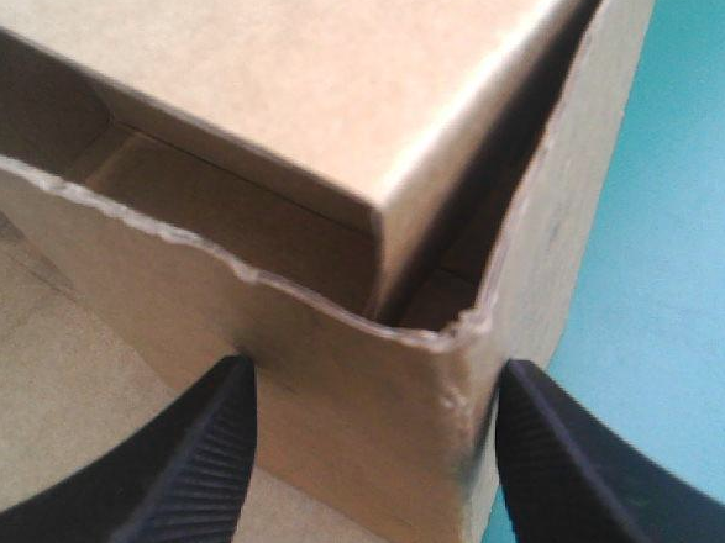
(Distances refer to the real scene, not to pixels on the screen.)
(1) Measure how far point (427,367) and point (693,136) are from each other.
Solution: Roughly 25.4 centimeters in a straight line.
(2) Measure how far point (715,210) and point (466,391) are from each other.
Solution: Roughly 22.3 centimeters in a straight line.
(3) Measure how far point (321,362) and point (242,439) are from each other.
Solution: Roughly 2.3 centimeters in a straight line.
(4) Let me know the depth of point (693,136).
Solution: Close to 27.8 centimeters.
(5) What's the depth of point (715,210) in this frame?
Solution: The camera is 26.2 centimeters from point (715,210).
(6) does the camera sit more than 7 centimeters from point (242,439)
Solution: Yes.
